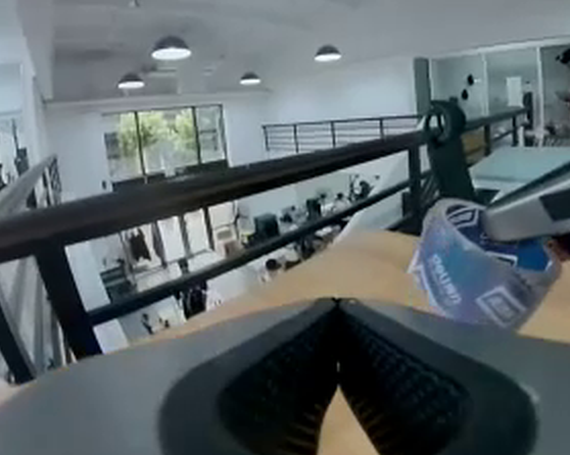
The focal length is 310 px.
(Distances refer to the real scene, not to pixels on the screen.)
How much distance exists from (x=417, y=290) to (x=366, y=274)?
0.144 m

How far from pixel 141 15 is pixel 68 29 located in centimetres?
163.2

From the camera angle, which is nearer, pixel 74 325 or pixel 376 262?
pixel 74 325

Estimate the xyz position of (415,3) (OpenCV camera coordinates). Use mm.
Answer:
(2647, -4682, 4944)

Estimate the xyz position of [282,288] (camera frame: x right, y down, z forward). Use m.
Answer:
(-0.006, 0.150, 0.771)

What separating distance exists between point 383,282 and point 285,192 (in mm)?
9778

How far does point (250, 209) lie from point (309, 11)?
272.29 inches

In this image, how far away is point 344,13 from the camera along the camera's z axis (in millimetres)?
6048

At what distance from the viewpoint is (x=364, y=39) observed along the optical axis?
603.7cm

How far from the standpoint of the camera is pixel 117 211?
0.647 meters

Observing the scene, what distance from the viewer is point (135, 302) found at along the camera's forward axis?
74.3 cm

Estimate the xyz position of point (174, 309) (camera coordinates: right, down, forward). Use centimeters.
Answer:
(-222.9, 168.0, 635.5)

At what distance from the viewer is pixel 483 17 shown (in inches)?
165.16

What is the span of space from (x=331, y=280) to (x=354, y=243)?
0.699ft

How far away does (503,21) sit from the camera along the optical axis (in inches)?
156.16

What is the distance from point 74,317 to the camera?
0.648 meters

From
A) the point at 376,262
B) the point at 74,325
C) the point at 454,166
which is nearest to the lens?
the point at 74,325

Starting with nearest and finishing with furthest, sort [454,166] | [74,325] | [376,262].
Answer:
[74,325] < [376,262] < [454,166]

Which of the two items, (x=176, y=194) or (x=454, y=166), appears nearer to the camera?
(x=176, y=194)

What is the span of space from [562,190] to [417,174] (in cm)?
146.0

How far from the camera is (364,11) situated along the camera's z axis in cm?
573.5

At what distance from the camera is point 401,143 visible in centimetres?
129.2
